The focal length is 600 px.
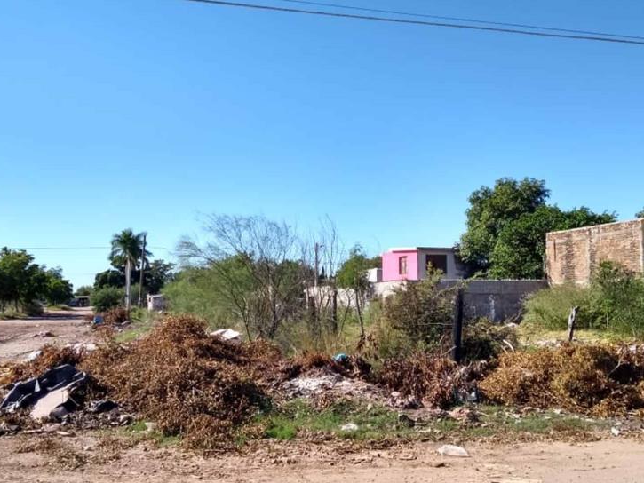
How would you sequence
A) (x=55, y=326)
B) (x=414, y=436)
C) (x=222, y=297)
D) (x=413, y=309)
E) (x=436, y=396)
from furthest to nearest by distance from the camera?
(x=55, y=326) > (x=222, y=297) > (x=413, y=309) > (x=436, y=396) > (x=414, y=436)

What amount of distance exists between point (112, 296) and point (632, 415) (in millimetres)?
54445

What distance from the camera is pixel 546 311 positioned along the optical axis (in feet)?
68.2

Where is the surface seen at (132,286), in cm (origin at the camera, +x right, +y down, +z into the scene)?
(-2450, 582, 7697)

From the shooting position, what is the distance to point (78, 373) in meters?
9.78

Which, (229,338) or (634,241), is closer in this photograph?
(229,338)

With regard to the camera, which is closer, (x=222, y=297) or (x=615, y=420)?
(x=615, y=420)

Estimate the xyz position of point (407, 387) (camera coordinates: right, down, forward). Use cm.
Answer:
(135, 231, 940)

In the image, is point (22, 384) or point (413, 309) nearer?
point (22, 384)

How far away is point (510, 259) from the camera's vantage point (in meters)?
34.6

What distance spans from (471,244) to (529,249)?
251 inches

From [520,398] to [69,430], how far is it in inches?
258

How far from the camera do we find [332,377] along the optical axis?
9868 mm

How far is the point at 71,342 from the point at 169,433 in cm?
1947

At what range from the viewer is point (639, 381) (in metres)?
9.28

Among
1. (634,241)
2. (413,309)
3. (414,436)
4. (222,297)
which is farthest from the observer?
(634,241)

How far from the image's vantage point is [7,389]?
35.5 feet

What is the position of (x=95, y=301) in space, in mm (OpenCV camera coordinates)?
(-21590, 5720, 56637)

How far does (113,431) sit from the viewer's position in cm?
800

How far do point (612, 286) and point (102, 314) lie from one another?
34.6 metres

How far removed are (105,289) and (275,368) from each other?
52631mm

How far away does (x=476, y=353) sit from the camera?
11167mm

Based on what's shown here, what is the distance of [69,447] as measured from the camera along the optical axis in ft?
23.4
